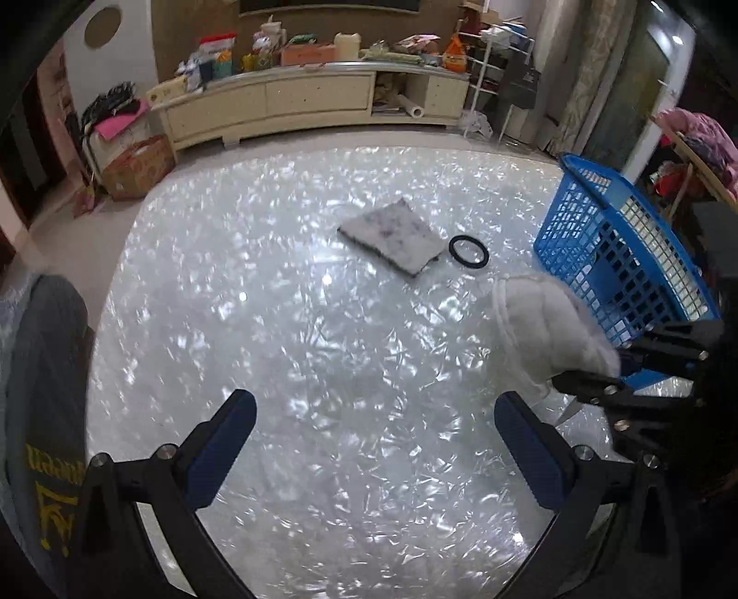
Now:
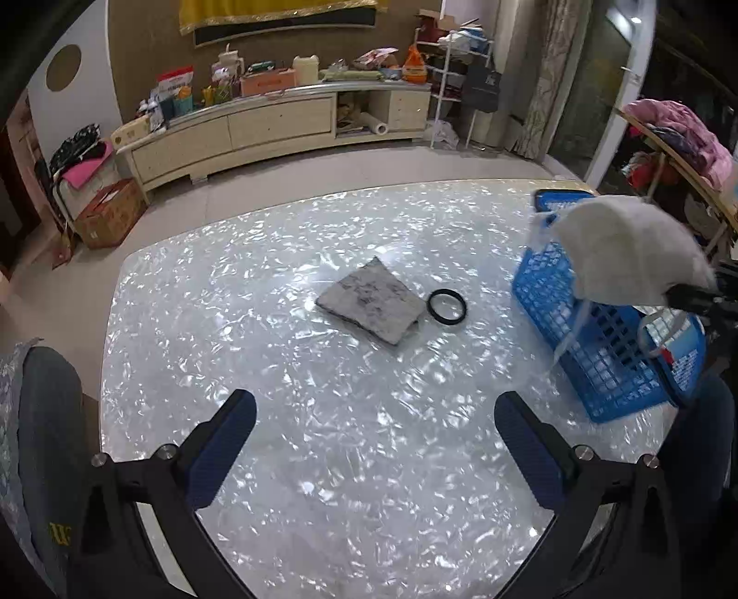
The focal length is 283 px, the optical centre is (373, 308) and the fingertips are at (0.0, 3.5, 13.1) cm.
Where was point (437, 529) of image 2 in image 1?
[438, 478]
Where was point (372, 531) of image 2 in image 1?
[364, 471]
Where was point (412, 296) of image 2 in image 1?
[435, 235]
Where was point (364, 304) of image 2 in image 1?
[386, 236]
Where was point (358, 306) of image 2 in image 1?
[380, 237]
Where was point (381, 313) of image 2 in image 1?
[403, 245]
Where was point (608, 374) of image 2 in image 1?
[627, 334]
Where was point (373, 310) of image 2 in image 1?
[395, 242]
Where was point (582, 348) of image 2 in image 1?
[602, 307]
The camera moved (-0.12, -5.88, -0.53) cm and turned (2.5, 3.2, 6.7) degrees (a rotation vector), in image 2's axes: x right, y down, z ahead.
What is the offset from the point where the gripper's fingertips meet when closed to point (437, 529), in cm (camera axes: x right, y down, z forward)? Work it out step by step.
Match in image 1: (438, 478)
Lens distortion: too large to triangulate
Depth ≈ 18.1 cm
Right of the camera ≈ 5.5 cm
Down from the camera ≈ 18.7 cm
Offset = (right, down, depth) − fingertips = (5.5, 18.7, 18.1) − (0.0, 3.5, 13.1) = (5.5, 15.2, 5.0) cm
Would closing now pinch that exact spot? no
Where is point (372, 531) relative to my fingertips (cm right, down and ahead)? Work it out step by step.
Match in image 1: (364, 471)
Lens distortion: too large to triangulate
Depth ≈ 17.9 cm
Right of the camera ≈ -0.1 cm
Down from the camera ≈ 18.4 cm
Offset = (right, down, depth) − fingertips = (-0.1, 18.4, 17.9) − (0.0, 3.5, 13.1) = (-0.1, 14.9, 4.8) cm
Would closing now pinch that exact spot? no
